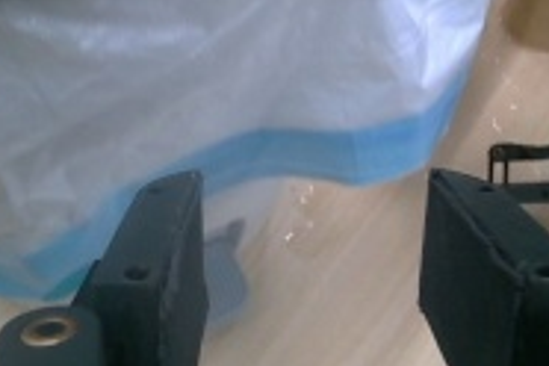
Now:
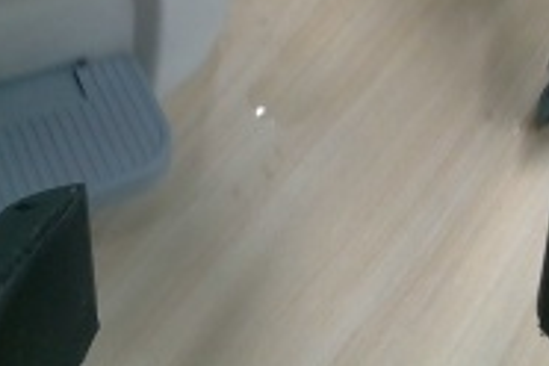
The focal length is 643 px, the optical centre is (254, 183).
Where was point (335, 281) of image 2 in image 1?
[337, 355]
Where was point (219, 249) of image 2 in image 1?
[272, 338]
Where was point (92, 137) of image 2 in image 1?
[208, 287]
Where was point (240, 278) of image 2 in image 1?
[284, 355]
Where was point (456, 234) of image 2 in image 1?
[408, 325]
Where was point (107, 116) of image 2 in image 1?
[214, 274]
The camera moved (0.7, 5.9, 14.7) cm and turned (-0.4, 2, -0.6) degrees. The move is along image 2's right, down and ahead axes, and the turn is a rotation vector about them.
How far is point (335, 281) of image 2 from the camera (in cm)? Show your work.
Same point in image 1: (337, 355)
Lens distortion: small
Corrected for the turn = (337, 355) rotated by (0.4, -2, 0.6) degrees = (312, 350)
Disparity in y = 350 - 281 = 69 px
Pixels from centre = 350 - 183 = 167 px
Depth = (focal length · move down - pixels from centre · move ahead) / disparity = (643 · 5.9 - 167 · 14.7) / 69 = (3793.7 - 2454.9) / 69 = 1338.8 / 69 = 19.4 cm
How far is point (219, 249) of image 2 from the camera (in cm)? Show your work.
Same point in image 1: (272, 338)
Lens distortion: small
Corrected for the turn = (272, 338) rotated by (0.4, -2, 0.6) degrees = (248, 333)
Disparity in y = 333 - 249 = 84 px
Pixels from centre = 333 - 183 = 150 px
Depth = (focal length · move down - pixels from centre · move ahead) / disparity = (643 · 5.9 - 150 · 14.7) / 84 = (3793.7 - 2205) / 84 = 1588.7 / 84 = 18.9 cm
